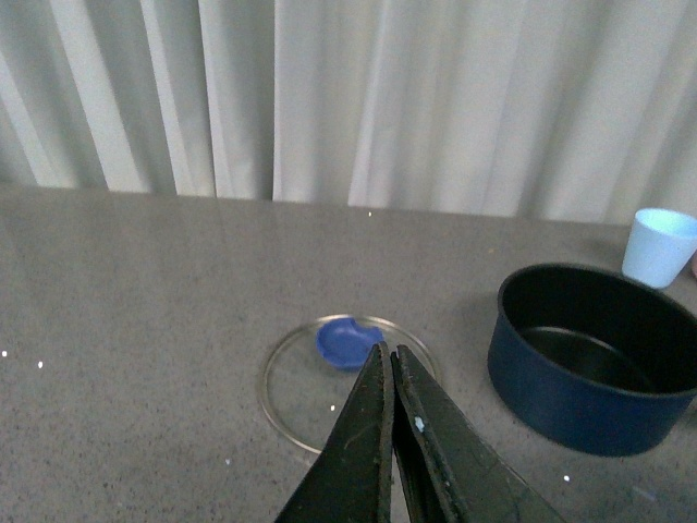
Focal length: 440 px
the surface at (235, 352) camera distance (centimetres) = 43.7
the surface at (235, 352) / the surface at (17, 214) distance (centimetres) = 52.5
which farther the surface at (17, 214) or the surface at (639, 105) = surface at (17, 214)
line length the surface at (607, 406) to the surface at (208, 479) (centimetres) = 29.7
the surface at (255, 303) depth (centimetres) = 50.9
measured distance the surface at (639, 105) to the surface at (94, 234) (centimetres) = 80.6
shallower of the surface at (607, 406) and the surface at (94, 234) = surface at (607, 406)
